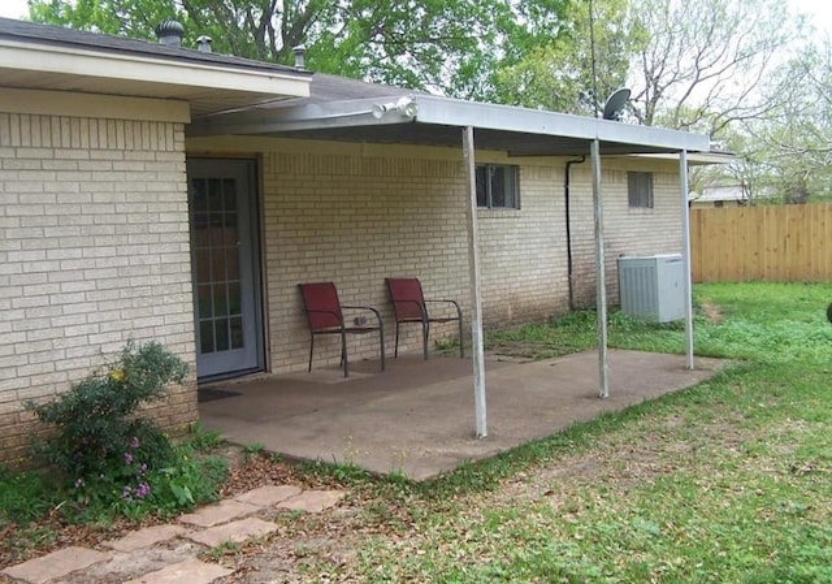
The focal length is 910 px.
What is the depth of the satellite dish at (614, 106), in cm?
973.4
